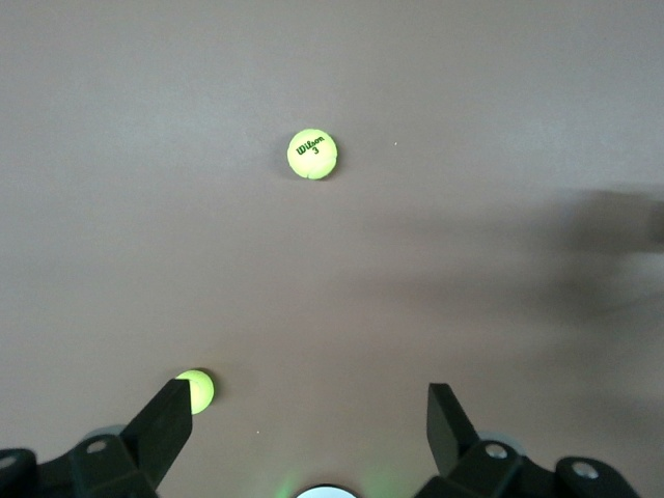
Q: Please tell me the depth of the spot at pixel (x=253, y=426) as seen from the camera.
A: 27.2 inches.
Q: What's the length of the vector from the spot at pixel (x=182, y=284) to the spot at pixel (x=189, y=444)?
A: 11.5 inches.
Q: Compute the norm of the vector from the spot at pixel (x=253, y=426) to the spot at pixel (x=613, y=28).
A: 32.4 inches.
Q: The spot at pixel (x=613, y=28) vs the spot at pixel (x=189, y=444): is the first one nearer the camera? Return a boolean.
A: True
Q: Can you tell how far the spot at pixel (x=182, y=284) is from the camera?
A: 25.2 inches.
